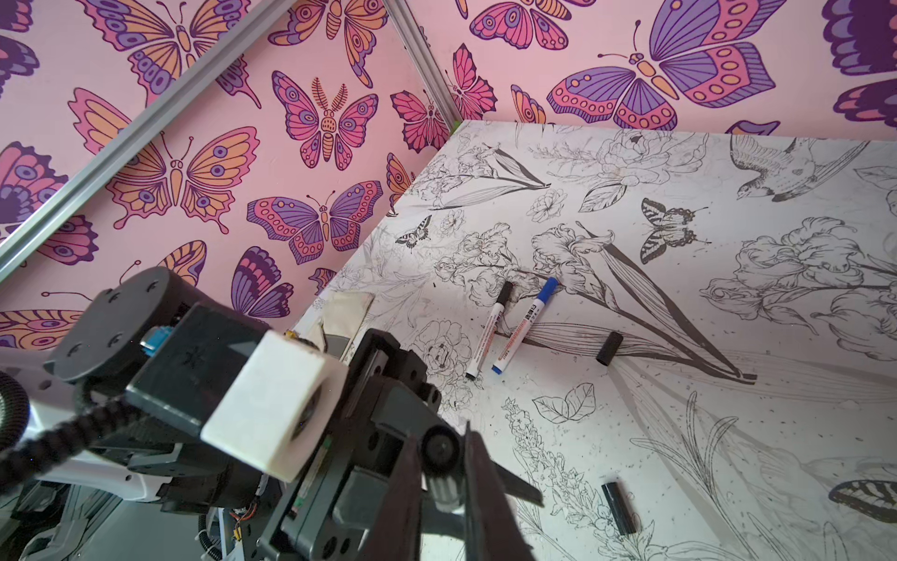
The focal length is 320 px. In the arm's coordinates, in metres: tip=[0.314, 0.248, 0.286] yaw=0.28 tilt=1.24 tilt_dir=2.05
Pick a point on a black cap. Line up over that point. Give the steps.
Black cap: at (509, 285)
Going straight down, the gripper lands at: (593, 529)
Error right in the picture ~ -0.030 m
Error up in the picture ~ 0.257 m
Picture right, in the arm's axes = (cos(yaw), sin(yaw)) = (cos(0.28), sin(0.28)) = (0.961, 0.276)
Picture up, in the arm's axes = (-sin(yaw), cos(yaw)) = (-0.276, 0.961)
Move = error right * picture right + error up * picture up = -0.030 * (0.961, 0.276) + 0.257 * (-0.276, 0.961) = (-0.100, 0.239) m
Goal = tip + move = (0.314, 0.248) + (-0.100, 0.239) = (0.214, 0.487) m
Distance to move = sqrt((-0.100)**2 + 0.239**2) = 0.259 m
Already lined up (within 0.02 m)? 0.259 >= 0.02, so no
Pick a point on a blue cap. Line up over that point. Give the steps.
Blue cap: at (549, 287)
Going straight down, the gripper lands at: (593, 529)
Error right in the picture ~ 0.021 m (measured parallel to the ground, though from here the point appears left of the landing spot)
Error up in the picture ~ 0.232 m
Picture right, in the arm's axes = (cos(yaw), sin(yaw)) = (cos(0.28), sin(0.28)) = (0.961, 0.276)
Picture up, in the arm's axes = (-sin(yaw), cos(yaw)) = (-0.276, 0.961)
Move = error right * picture right + error up * picture up = 0.021 * (0.961, 0.276) + 0.232 * (-0.276, 0.961) = (-0.044, 0.229) m
Goal = tip + move = (0.314, 0.248) + (-0.044, 0.229) = (0.270, 0.477) m
Distance to move = sqrt((-0.044)**2 + 0.229**2) = 0.233 m
Already lined up (within 0.02 m)? 0.233 >= 0.02, so no
